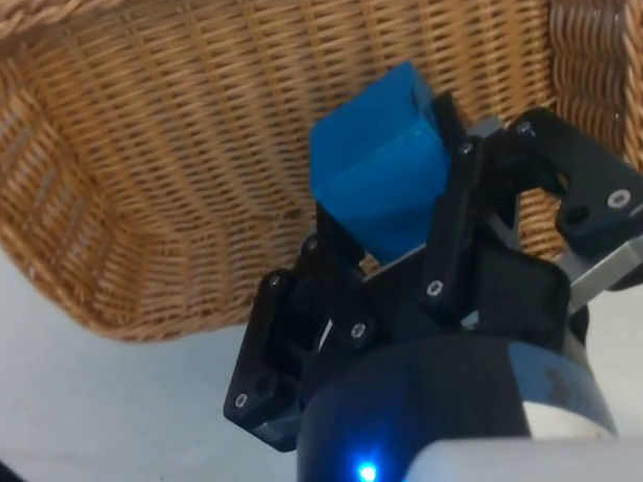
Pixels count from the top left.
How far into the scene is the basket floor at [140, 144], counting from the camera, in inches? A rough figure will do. 13 inches.
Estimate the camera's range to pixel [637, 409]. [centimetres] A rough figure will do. 49 centimetres.
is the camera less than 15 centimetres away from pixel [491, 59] No.
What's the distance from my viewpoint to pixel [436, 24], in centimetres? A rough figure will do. 29 centimetres.
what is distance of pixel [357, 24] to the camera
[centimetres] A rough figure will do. 29 centimetres.
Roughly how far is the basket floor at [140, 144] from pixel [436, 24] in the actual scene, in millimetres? 155 millimetres.
